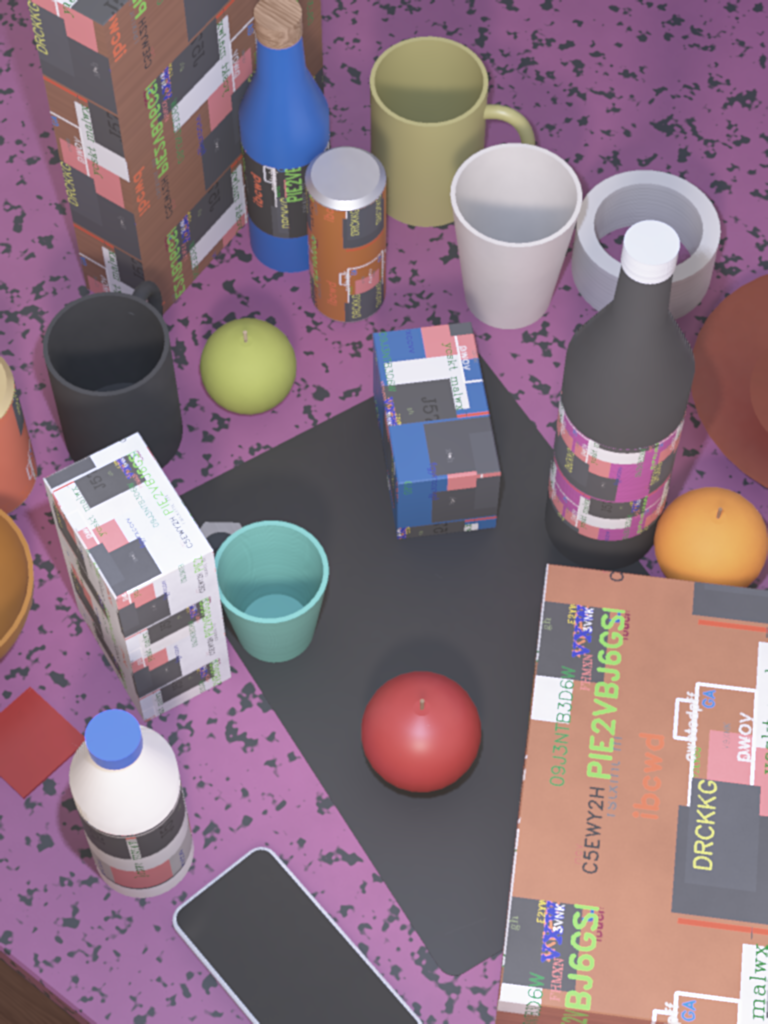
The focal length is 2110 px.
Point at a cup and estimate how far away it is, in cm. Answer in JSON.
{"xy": [513, 212], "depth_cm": 146.5}
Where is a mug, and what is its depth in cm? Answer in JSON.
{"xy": [114, 360], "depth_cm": 142.5}
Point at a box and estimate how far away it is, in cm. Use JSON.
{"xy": [141, 575], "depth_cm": 118.8}
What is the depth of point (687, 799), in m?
1.242
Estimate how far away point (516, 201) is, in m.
1.456
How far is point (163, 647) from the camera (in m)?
1.258
